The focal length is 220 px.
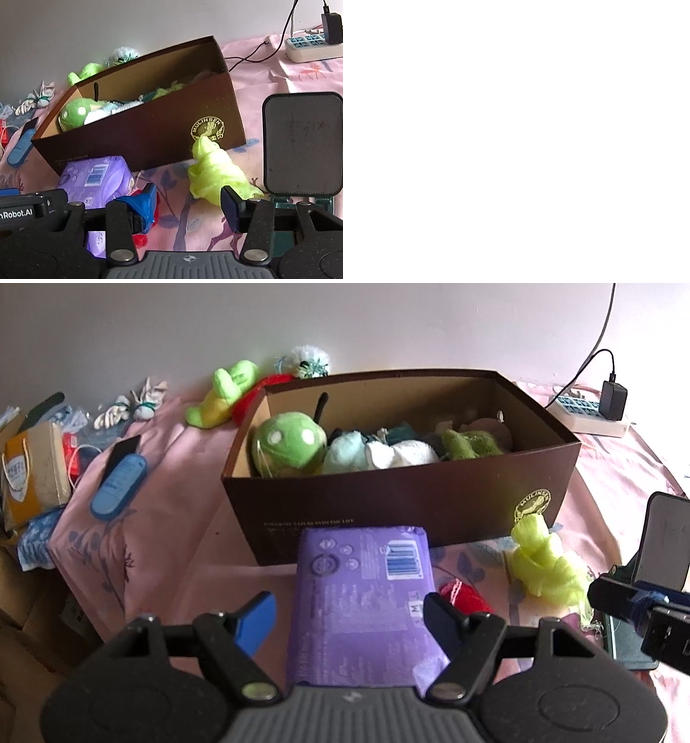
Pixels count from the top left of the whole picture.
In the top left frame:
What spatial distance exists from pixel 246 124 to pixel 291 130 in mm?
183

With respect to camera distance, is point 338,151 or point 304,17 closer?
point 338,151

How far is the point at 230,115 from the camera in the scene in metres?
0.279

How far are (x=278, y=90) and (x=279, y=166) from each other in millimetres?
255

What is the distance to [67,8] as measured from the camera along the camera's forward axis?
0.658 metres

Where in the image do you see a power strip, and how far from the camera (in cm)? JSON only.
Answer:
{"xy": [319, 46], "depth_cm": 39.2}

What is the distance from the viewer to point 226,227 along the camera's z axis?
0.744ft

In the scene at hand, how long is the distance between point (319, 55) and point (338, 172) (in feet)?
1.262

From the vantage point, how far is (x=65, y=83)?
87.3 centimetres

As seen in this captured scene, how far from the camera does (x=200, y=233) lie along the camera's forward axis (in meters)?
0.232

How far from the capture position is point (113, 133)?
289 mm

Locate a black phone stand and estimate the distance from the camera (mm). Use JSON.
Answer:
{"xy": [303, 142], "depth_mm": 158}

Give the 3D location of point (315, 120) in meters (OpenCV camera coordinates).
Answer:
(0.111, -0.014, 0.151)

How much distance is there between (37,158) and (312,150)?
0.614 m

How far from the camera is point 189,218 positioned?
25.3 cm

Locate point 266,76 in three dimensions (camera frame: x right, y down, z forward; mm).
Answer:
(195, -131, 430)

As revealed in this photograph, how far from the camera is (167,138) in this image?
29.7 centimetres

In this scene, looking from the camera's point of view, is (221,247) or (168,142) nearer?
(221,247)

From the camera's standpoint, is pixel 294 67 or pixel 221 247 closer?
pixel 221 247
